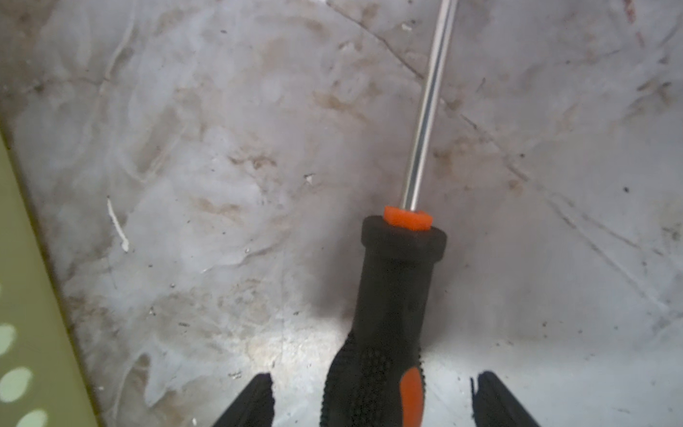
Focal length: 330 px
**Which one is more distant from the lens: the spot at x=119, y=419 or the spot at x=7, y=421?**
The spot at x=119, y=419.

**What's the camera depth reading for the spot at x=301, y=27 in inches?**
4.0 in.

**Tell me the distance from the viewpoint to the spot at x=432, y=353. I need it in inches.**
4.4 in.

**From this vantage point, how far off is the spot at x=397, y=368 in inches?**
3.6 in.

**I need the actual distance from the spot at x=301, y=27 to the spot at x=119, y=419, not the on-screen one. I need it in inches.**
6.2 in.

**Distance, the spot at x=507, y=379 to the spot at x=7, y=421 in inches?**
6.3 in.

